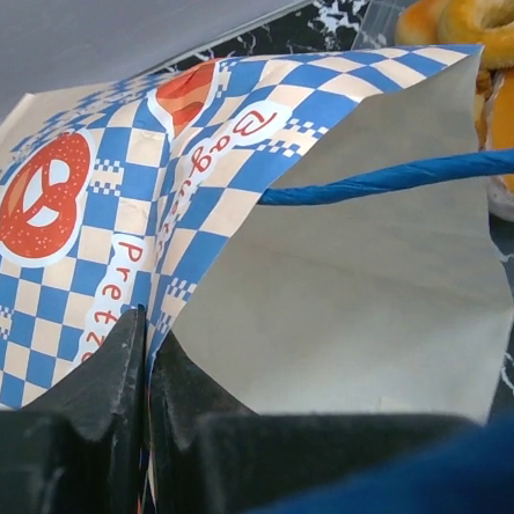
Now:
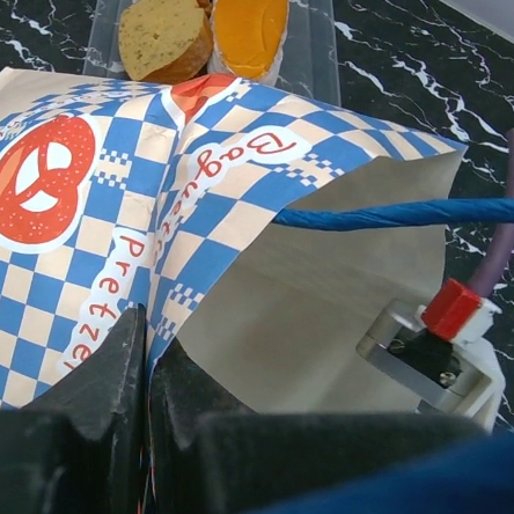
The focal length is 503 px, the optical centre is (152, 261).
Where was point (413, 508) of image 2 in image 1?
on the gripper
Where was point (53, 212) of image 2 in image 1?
moved
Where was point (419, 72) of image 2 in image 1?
out of view
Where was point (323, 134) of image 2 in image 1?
moved
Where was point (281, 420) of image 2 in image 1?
on the gripper
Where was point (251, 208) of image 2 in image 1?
moved
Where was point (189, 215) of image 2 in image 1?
moved
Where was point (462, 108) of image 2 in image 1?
out of view
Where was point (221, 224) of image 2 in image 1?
moved
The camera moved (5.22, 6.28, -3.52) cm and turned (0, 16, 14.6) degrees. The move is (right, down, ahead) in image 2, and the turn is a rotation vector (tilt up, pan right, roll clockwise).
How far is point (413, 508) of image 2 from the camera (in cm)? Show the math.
In image 1: it moves with the camera, so can't triangulate
Depth by eye ≈ 3.0 cm
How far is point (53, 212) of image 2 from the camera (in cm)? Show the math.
In image 1: it moved, so can't triangulate
Depth by eye ≈ 17.2 cm
